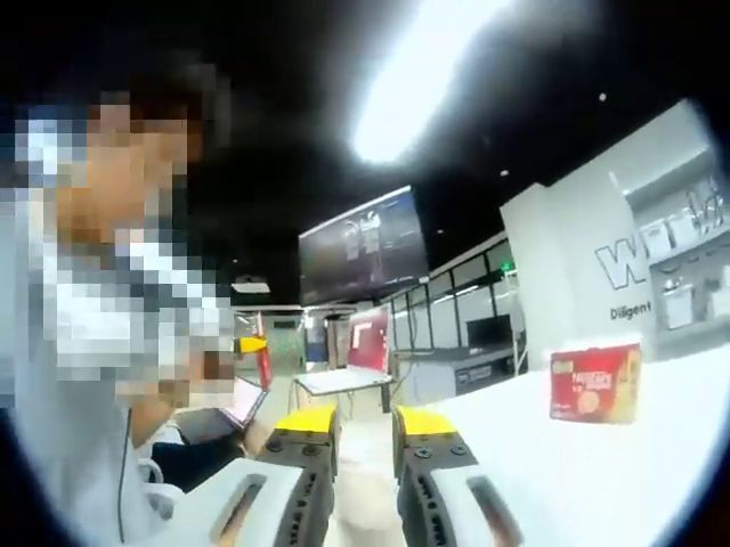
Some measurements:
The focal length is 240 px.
Depth to the spot at pixel (272, 143), please. Answer in a sentence.
=> Along the camera's viewing axis, the spot at pixel (272, 143) is 1.67 m out.
What distance is the spot at pixel (343, 424) from the camera at? Answer in a sentence.
=> Relative to the camera, the spot at pixel (343, 424) sits at a depth of 0.67 m.
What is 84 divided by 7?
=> 12
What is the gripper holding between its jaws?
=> Nothing, the jaws are empty.
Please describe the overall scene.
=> A gripper with yellow-tipped jaws points into an indoor room with a dark ceiling and a bright overhead light. A person in light clothing is on the left, and a large screen hangs ahead. On the right, a red Nescafe package stands on a white surface, near a white wall with lettering and shelves.
Which one is more in the foreground, the red pouch at (261, 360) or the spot at pixel (464, 293)? Answer in a sentence.
=> Comparing the red pouch at (261, 360) and the spot at pixel (464, 293), the smaller distance from the camera belongs to the red pouch at (261, 360).
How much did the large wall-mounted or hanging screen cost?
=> The photo can't show that.
